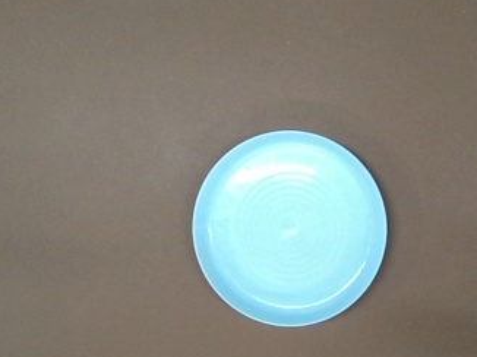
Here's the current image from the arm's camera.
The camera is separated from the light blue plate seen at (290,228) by 55.1 centimeters.
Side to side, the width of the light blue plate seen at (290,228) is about 18.7 centimeters.
